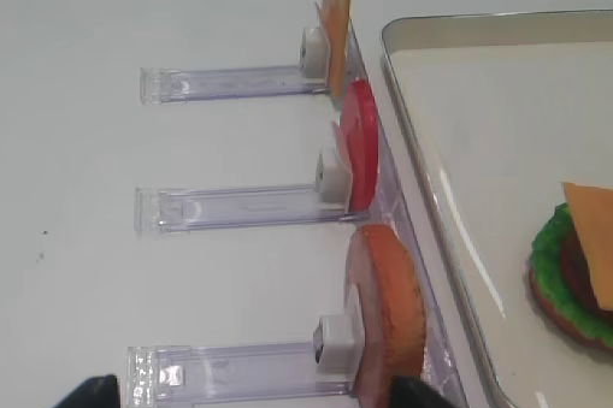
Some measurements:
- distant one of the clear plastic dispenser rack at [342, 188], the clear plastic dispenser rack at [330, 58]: The clear plastic dispenser rack at [330, 58].
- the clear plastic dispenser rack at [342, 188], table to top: 80 mm.
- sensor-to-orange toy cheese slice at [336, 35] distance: 440 mm.
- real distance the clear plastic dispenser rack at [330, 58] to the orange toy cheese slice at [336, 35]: 21 mm.
